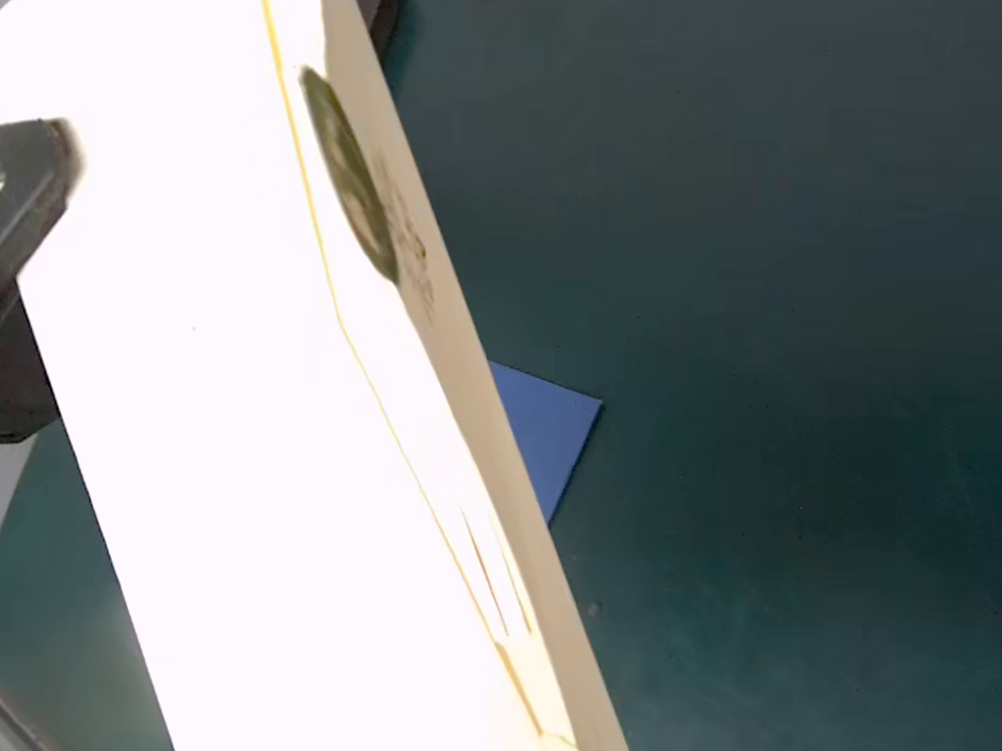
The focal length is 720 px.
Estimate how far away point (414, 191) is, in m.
0.156
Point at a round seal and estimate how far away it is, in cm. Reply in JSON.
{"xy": [348, 157], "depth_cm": 15.1}
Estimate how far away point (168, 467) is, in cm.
17.1
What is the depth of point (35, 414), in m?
0.225
